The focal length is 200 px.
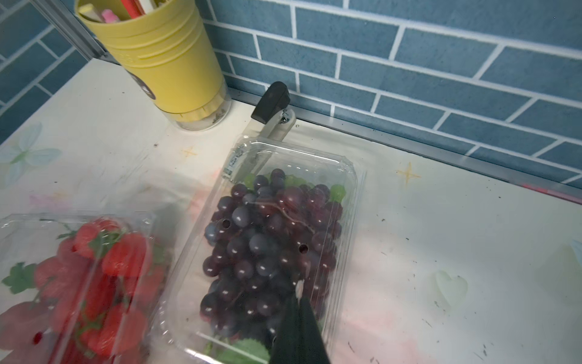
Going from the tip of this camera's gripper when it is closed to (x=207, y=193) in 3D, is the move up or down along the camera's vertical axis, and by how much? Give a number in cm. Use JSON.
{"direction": "up", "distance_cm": 4.3}

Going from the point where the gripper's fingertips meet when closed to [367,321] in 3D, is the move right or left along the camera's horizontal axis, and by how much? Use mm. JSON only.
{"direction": "right", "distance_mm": 80}

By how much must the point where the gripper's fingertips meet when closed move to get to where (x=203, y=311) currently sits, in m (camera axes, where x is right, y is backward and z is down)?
(-0.074, -0.072, 0.043)

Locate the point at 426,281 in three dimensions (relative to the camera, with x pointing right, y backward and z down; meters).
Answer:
(0.153, -0.236, 0.099)

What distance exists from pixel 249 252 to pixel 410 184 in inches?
9.15

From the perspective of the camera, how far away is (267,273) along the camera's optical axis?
0.562 ft

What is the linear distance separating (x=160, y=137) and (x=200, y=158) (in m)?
0.087

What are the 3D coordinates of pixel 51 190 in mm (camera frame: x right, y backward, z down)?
(-372, -314, 2)

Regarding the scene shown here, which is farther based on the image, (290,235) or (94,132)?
(94,132)

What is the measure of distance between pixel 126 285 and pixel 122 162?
211mm

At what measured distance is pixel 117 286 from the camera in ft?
0.648

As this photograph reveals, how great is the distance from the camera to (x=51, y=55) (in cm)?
41.5

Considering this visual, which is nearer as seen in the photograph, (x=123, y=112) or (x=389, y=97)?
(x=389, y=97)

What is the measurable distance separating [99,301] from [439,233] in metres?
0.373

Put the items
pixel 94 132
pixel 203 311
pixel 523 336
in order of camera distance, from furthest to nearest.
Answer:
pixel 94 132
pixel 523 336
pixel 203 311

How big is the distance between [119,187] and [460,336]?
47.1 centimetres

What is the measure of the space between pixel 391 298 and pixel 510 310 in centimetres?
12.6

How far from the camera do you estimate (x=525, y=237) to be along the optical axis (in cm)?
24.9

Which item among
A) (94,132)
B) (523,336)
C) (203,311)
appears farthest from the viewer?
(94,132)

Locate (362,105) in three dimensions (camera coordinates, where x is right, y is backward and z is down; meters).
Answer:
(0.105, -0.314, -0.119)

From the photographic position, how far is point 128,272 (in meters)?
0.203

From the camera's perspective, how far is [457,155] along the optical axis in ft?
1.005

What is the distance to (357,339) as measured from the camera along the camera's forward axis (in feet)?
0.714

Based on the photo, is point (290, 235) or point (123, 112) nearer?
point (290, 235)

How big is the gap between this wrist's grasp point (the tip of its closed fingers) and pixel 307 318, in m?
0.018

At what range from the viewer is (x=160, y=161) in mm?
322

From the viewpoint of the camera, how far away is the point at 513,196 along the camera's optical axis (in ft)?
0.881
